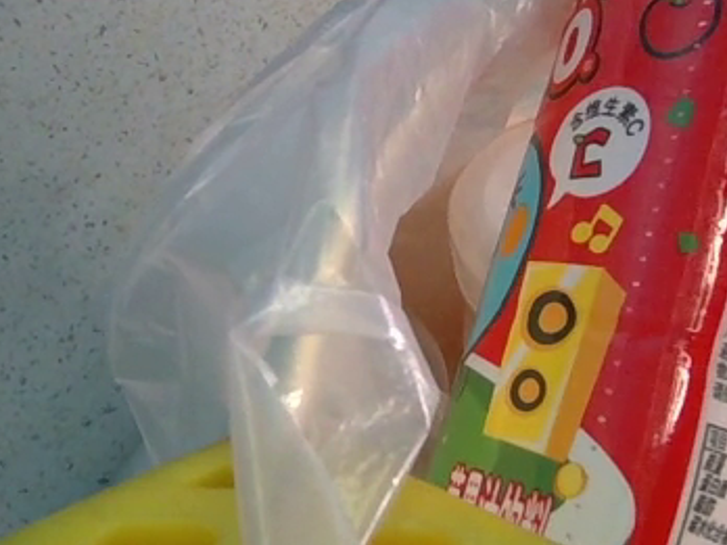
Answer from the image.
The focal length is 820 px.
Between the point at 141,72 and the point at 345,303, the nearer to the camera turns out to be the point at 345,303.
The z-distance from the camera to the point at 258,458 is 7 centimetres.
The distance between the camera and the point at 297,326 comes out to 7 centimetres.
The camera depth at the point at 700,182 is 12 centimetres.
The point at 161,483 sits 8 centimetres from the camera.
